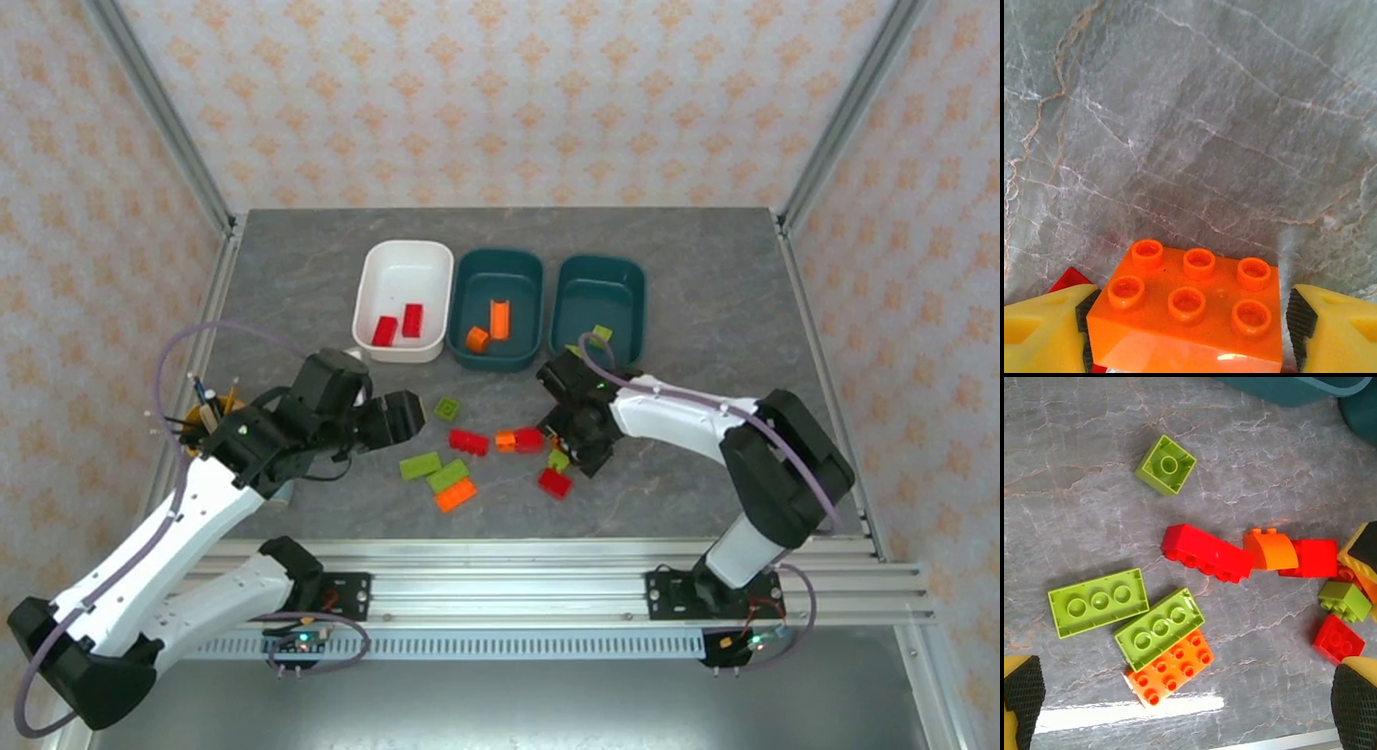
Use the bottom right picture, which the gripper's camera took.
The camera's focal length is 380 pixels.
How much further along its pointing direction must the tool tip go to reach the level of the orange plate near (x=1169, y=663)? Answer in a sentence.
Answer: Moving straight along its axis, the tool tip reaches the level of the orange plate near (x=1169, y=663) after 13.7 centimetres.
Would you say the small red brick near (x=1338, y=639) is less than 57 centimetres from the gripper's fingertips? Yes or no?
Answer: Yes.
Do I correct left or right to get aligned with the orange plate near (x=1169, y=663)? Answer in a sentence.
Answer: Measured against the claw, the orange plate near (x=1169, y=663) lies left.
